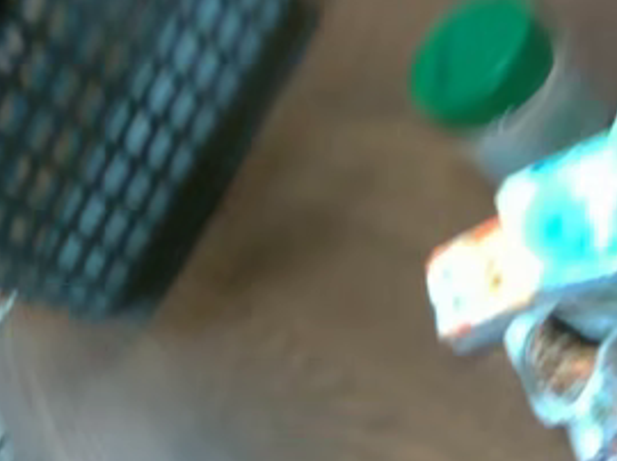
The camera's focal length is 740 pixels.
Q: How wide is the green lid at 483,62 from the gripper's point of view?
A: 6.2cm.
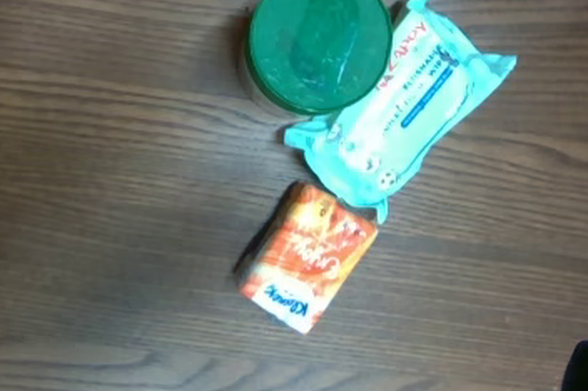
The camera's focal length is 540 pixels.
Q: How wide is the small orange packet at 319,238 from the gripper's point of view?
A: 5.2cm.
